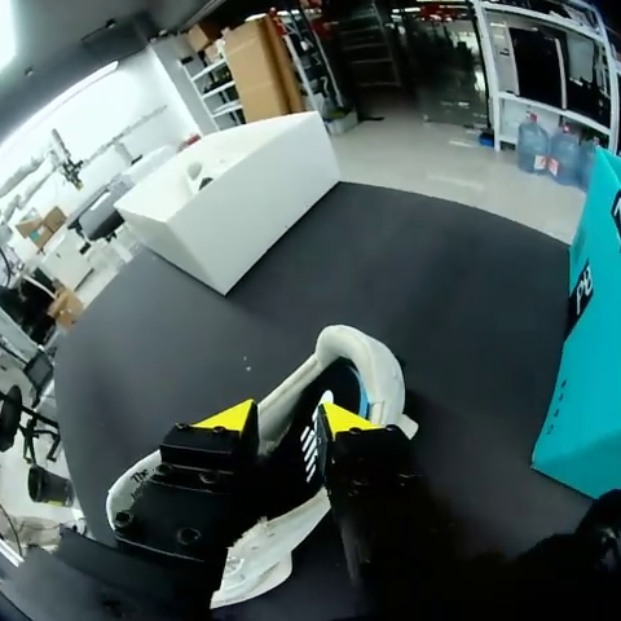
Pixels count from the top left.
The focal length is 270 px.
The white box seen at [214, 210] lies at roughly 310 millimeters from the camera.
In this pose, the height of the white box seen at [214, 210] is 142 millimeters.
